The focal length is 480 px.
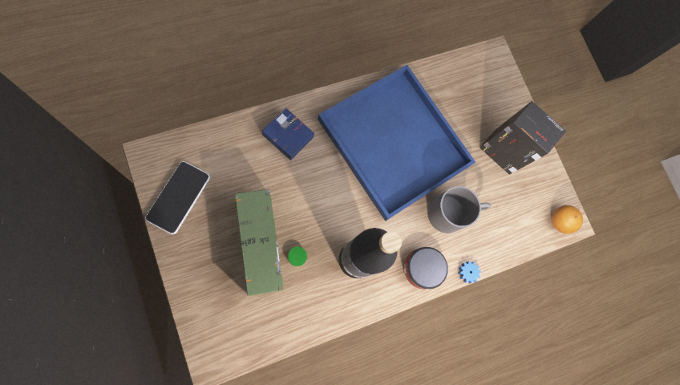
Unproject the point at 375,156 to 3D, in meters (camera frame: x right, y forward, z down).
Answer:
(0.077, 1.031, -0.077)

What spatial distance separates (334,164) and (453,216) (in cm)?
27.9

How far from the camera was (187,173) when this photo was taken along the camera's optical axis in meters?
0.96

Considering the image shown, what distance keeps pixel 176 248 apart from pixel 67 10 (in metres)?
1.28

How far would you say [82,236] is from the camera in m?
0.75

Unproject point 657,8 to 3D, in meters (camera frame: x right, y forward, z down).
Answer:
(1.094, 1.635, -0.633)

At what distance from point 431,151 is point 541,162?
0.26 metres

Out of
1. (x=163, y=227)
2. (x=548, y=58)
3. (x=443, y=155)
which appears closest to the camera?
(x=163, y=227)

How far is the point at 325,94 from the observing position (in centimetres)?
105.1

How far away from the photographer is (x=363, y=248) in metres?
0.77

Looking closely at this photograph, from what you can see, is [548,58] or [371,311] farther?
[548,58]

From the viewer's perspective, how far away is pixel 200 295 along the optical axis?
3.026ft

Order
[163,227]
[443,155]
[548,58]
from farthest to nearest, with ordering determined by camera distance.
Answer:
[548,58] > [443,155] > [163,227]

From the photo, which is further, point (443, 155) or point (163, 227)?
point (443, 155)

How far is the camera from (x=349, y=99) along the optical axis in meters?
1.02

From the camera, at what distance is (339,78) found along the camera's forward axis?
1.80 m

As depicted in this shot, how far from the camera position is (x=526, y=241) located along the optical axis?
1.04 m

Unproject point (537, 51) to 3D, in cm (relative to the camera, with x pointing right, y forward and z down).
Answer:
(80.8, 194.3, -57.6)

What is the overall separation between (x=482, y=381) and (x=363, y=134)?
105.6cm

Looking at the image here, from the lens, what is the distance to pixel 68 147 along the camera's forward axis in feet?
2.71

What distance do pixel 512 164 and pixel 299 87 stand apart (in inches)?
38.00

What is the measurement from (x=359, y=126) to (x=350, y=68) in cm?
83.9
